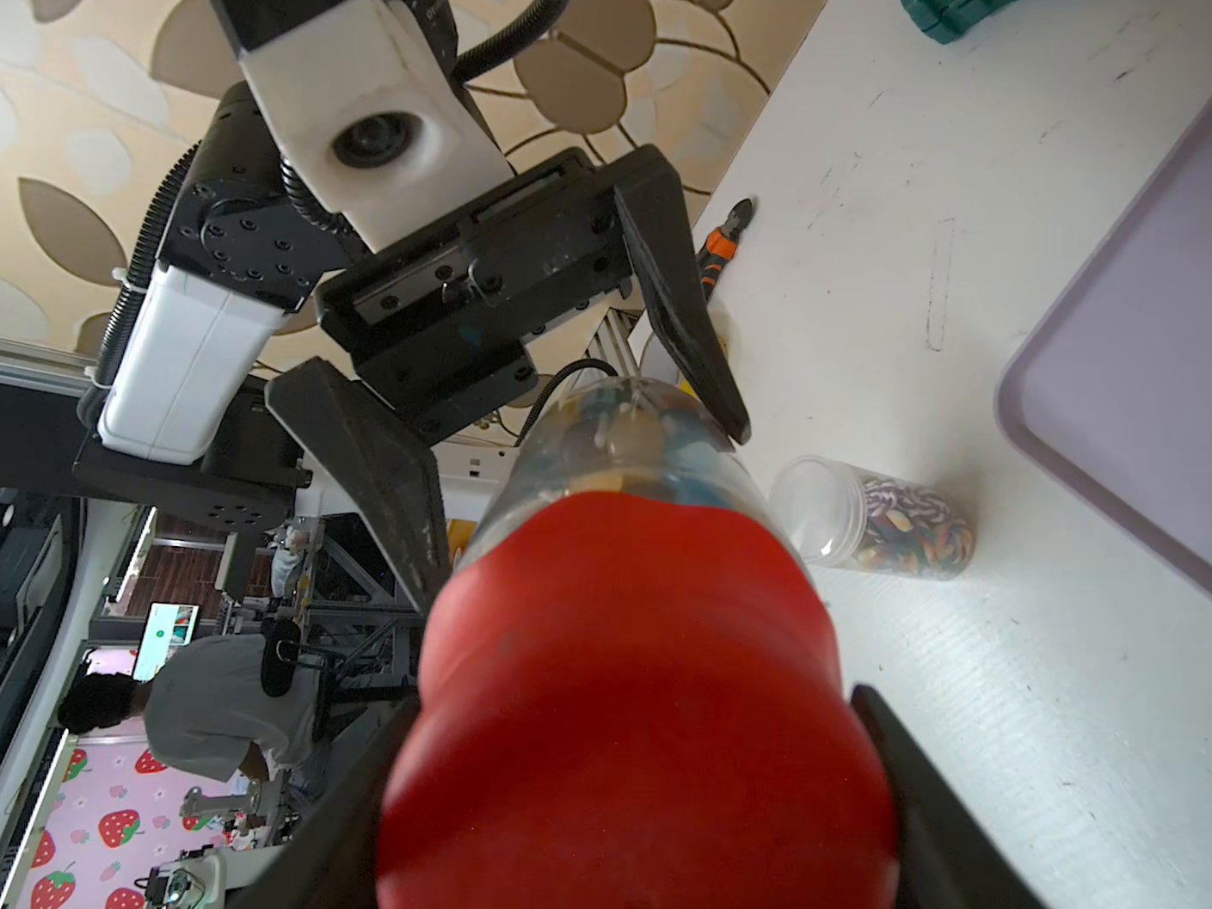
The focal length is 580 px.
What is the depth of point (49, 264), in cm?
62.9
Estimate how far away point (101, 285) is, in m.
0.65
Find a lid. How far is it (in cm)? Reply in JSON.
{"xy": [814, 488], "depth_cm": 30.5}
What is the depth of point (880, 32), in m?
0.49
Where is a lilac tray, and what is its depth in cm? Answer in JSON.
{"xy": [1198, 388], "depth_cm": 27.0}
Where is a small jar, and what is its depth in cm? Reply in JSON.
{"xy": [859, 521], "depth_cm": 29.3}
